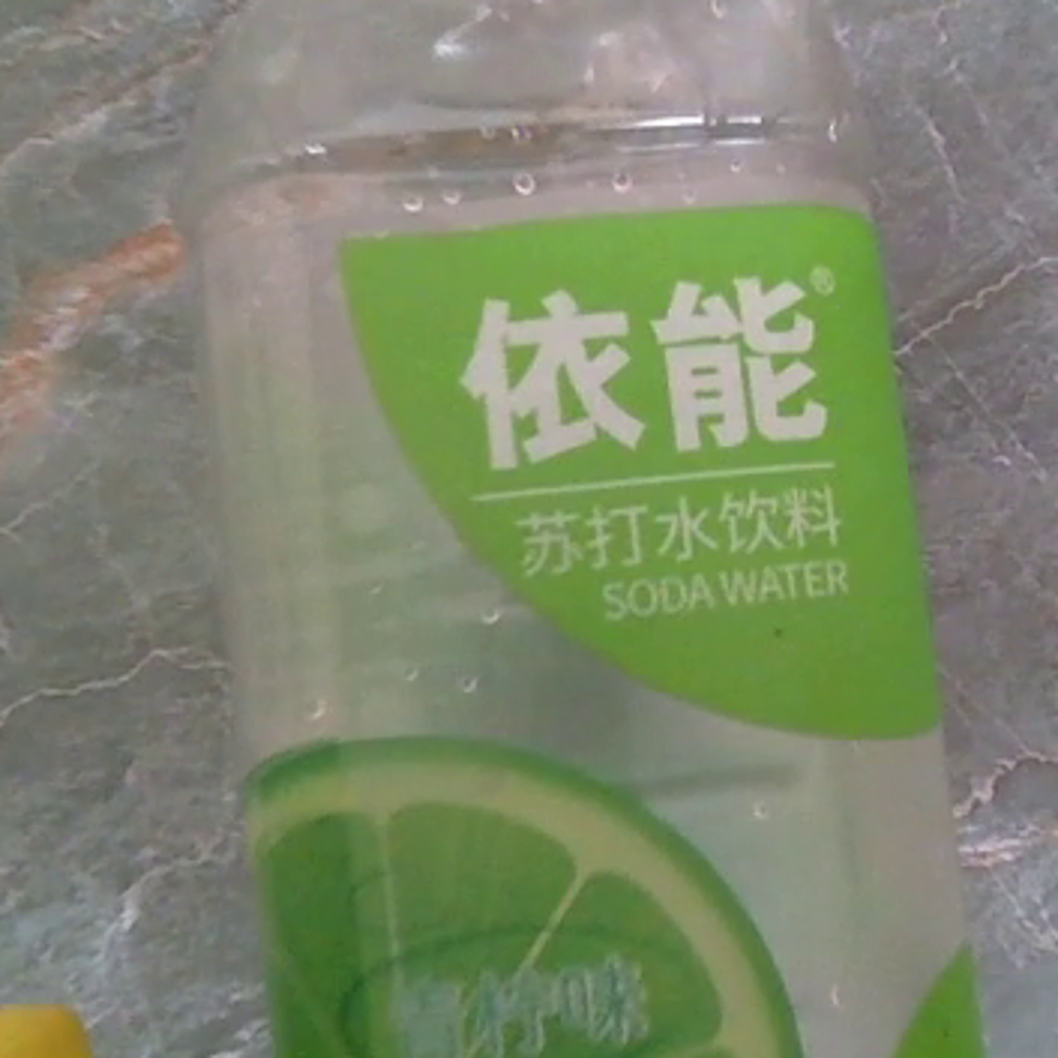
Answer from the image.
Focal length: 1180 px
estimated width of the green label at (645, 409) (meters):
0.035
the green label at (645, 409) range from camera (meters):
0.084
distance the bottle at (624, 1023) to the green label at (645, 409) (meters):
0.043
